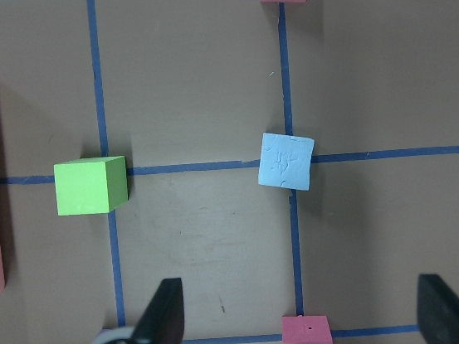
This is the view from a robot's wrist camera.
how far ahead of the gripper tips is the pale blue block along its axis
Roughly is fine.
30 cm
